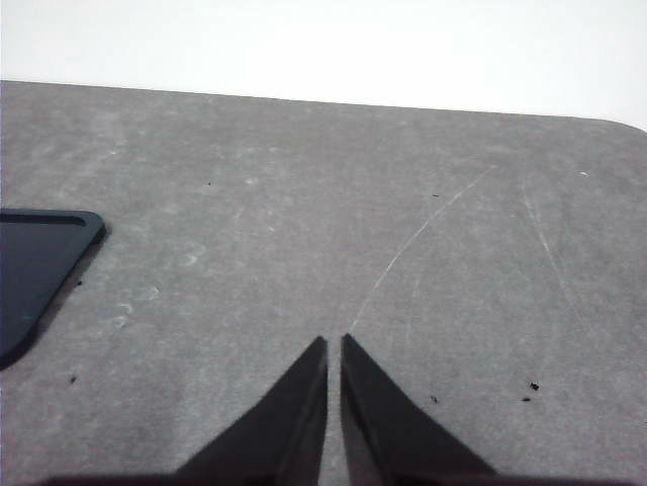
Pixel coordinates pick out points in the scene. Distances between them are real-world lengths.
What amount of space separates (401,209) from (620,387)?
22.9cm

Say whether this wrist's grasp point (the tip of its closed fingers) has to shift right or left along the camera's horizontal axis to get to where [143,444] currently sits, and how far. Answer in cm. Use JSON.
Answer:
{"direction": "left", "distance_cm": 9.2}

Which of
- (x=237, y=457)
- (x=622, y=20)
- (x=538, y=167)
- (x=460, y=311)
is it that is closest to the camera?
(x=237, y=457)

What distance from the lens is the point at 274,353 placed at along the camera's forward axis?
0.275 meters

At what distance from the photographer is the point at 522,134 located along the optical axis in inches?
25.67

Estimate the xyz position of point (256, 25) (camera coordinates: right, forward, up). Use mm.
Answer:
(-104, 634, 299)

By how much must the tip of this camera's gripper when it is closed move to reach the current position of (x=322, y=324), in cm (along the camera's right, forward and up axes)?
(-0.7, 17.6, -2.5)

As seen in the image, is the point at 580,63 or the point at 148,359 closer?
the point at 148,359

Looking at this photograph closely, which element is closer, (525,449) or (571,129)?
(525,449)

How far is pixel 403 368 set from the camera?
274 millimetres

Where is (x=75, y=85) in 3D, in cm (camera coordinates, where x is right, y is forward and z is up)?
(-37.2, 66.5, 22.7)

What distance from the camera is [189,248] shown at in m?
0.358

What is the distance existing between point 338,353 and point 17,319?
193mm

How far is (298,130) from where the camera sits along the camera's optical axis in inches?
23.43

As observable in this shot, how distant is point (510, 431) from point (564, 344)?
90 millimetres

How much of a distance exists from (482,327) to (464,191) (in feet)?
0.686

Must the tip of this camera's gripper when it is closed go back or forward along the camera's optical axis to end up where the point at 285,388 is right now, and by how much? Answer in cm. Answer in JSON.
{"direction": "back", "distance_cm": 3.1}

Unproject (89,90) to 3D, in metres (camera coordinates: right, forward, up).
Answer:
(-0.345, 0.653, 0.215)

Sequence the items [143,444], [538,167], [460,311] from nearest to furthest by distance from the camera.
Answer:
1. [143,444]
2. [460,311]
3. [538,167]

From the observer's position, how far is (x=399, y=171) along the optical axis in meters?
0.512

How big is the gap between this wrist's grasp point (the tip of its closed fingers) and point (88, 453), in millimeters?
163

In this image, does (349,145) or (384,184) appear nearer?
(384,184)

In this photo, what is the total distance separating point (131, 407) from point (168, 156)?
1.048 feet

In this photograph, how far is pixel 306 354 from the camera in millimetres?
109

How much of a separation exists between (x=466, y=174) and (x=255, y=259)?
285 millimetres

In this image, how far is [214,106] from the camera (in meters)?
0.640

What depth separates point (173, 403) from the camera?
24.2cm
